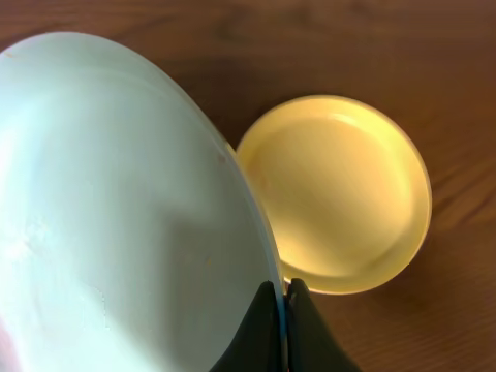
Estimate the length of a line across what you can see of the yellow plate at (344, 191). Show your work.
Real size ≈ 18.6 cm
Edge pixels: (304, 97), (380, 285)
Size in pixels = √((380 - 304)² + (285 - 97)²) = 203 px
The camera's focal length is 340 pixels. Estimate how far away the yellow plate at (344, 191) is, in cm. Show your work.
Depth = focal length · real size / size in pixels = 340 · 18.6 / 203 = 31.2 cm
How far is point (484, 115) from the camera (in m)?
0.39
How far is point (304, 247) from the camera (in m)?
0.31
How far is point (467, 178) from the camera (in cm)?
35.8
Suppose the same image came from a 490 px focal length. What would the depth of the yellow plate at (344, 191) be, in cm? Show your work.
Depth = focal length · real size / size in pixels = 490 · 18.6 / 203 = 44.9 cm
